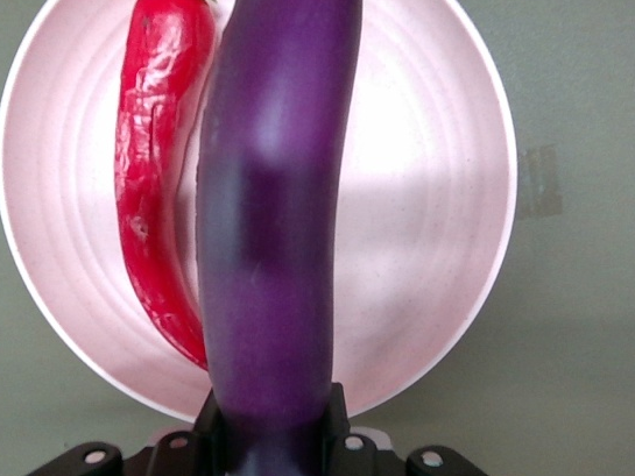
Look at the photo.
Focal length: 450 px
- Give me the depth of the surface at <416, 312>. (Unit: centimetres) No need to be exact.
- 18 centimetres.
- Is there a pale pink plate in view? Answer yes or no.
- Yes.
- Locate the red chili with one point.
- <156, 184>
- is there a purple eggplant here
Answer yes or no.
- Yes.
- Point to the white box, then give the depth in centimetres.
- Not found.
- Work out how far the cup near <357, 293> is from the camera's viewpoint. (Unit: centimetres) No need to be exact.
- Cup not visible.
